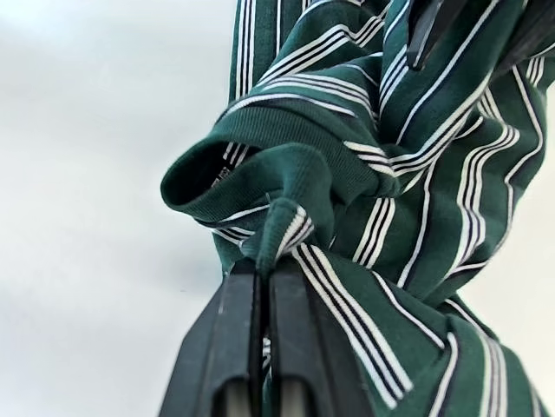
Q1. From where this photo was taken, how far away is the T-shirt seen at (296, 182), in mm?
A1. Estimated at 82 millimetres.

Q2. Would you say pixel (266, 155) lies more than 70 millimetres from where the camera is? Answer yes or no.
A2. yes

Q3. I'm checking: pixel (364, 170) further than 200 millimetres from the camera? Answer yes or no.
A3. no

